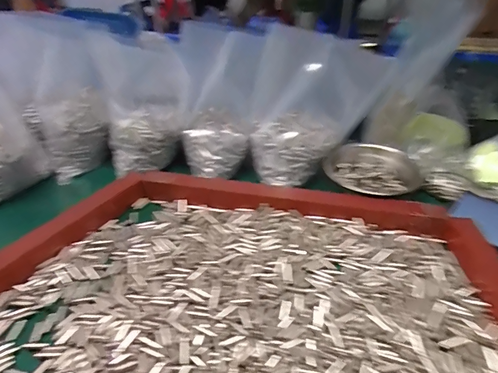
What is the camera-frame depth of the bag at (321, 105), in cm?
47.3
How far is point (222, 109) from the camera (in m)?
0.45
